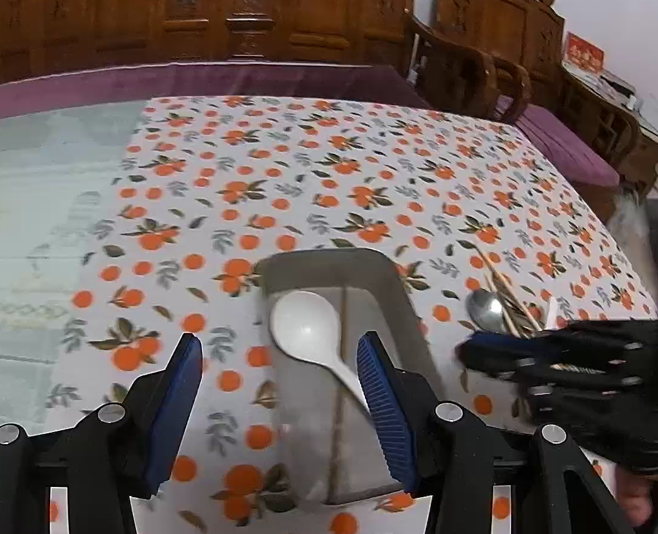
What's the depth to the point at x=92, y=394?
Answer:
9.7 inches
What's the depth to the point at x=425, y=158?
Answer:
23.2 inches
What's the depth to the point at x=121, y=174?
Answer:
17.1 inches
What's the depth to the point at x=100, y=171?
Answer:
17.2 inches
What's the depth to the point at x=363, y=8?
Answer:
43.1 inches
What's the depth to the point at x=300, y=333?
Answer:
12.1 inches
